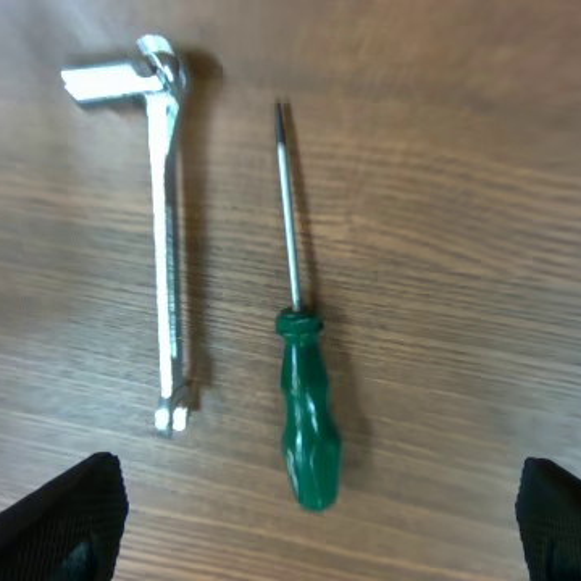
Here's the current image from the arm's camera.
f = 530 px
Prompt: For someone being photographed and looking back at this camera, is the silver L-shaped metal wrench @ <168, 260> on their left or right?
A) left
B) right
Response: B

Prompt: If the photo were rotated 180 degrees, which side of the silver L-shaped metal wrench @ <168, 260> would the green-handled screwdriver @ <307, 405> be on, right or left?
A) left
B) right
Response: A

